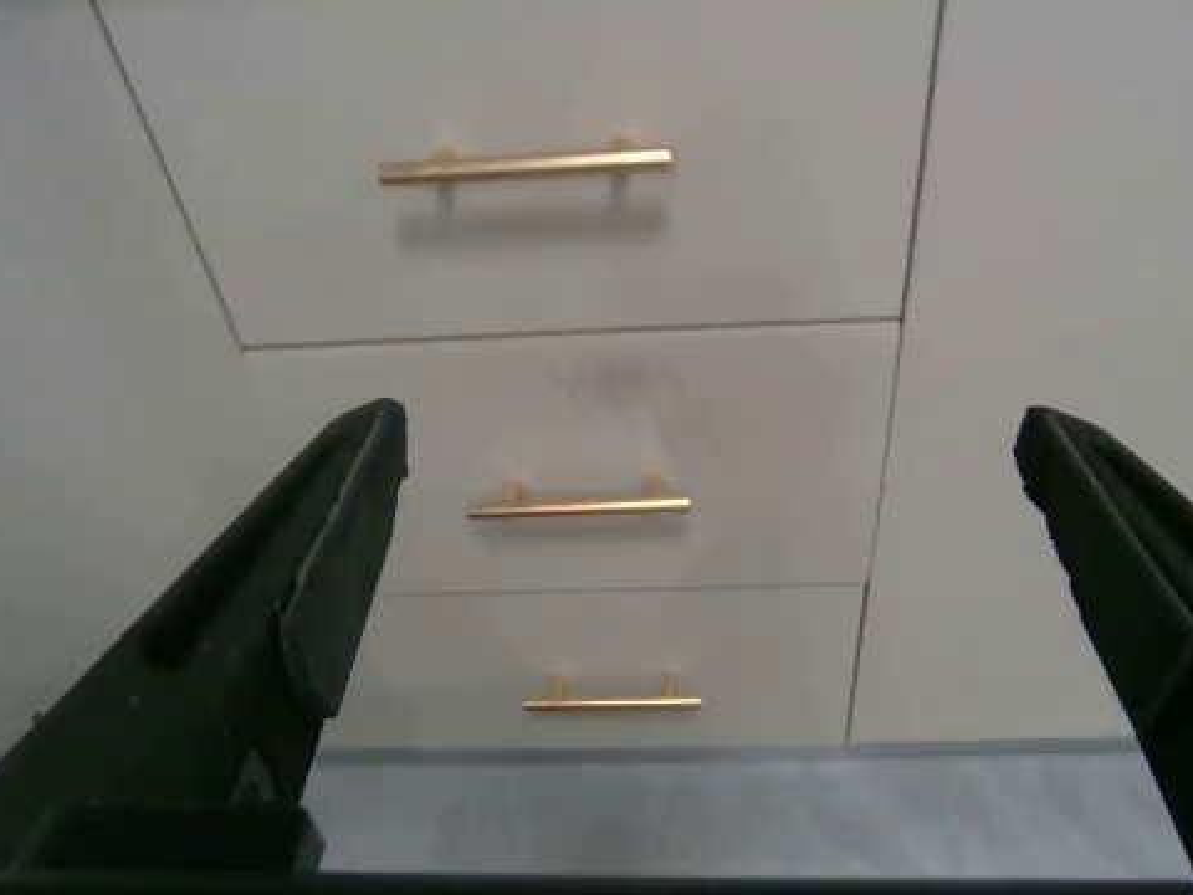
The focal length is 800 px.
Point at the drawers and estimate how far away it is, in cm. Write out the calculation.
Pixel: (562, 262)
Edges: (175, 171), (910, 171)
Span in pixels = 910 - 175 = 735 px
True span ≈ 37.4 cm
Depth = focal length × true span / span in pixels = 800 × 37.4 / 735 = 40.7 cm
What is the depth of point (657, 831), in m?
0.758
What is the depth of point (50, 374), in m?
0.496
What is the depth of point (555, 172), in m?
0.381
